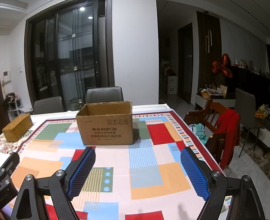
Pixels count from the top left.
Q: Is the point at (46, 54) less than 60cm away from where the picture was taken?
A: no
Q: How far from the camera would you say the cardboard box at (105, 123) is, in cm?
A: approximately 47.4cm
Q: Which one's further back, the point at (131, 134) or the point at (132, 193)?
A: the point at (131, 134)
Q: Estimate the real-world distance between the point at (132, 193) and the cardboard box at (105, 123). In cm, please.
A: approximately 27.9cm
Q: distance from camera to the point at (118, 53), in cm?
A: approximately 146.3cm
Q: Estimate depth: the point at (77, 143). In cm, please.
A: approximately 53.5cm
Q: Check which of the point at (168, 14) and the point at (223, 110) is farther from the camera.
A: the point at (168, 14)
